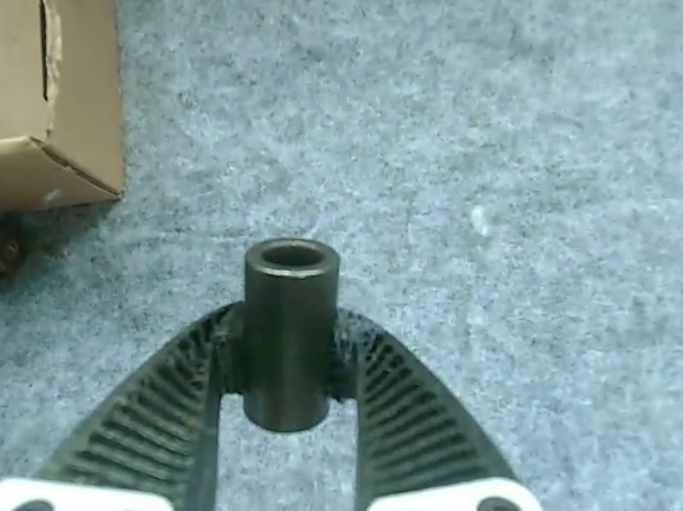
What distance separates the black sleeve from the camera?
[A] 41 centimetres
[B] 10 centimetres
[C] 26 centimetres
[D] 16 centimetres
B
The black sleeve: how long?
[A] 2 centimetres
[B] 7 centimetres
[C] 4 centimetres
C
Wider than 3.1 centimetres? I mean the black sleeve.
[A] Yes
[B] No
B
